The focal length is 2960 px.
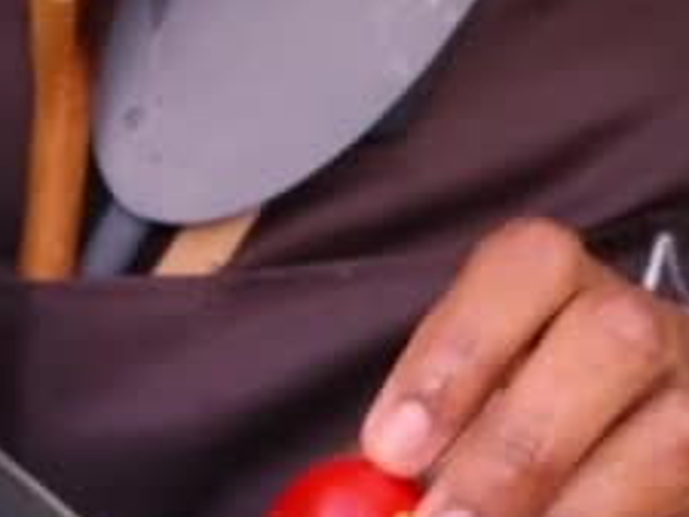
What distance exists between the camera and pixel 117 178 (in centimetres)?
94

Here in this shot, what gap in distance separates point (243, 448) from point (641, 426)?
174mm

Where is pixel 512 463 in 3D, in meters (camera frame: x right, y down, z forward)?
(0.04, 0.05, 0.78)

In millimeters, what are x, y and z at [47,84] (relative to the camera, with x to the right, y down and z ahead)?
(-92, -54, 913)

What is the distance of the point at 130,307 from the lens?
92 cm

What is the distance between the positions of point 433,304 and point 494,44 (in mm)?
98

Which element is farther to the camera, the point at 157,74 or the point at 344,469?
the point at 157,74

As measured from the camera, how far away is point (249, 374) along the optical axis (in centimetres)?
93

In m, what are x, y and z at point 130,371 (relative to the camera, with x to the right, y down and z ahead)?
(-0.07, 0.04, 0.93)

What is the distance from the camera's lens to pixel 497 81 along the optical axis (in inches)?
38.7

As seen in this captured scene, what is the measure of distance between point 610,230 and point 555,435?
8.4 inches

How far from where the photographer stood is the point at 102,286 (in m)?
0.92

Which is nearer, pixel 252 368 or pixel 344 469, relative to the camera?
pixel 344 469

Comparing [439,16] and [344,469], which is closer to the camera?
[344,469]

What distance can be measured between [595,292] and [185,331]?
0.17 m

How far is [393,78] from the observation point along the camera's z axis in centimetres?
95

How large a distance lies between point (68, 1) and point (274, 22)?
8cm

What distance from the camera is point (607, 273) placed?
2.74ft

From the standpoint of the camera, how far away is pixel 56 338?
92 cm

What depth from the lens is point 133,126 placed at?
0.94 meters

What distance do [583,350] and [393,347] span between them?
148 mm
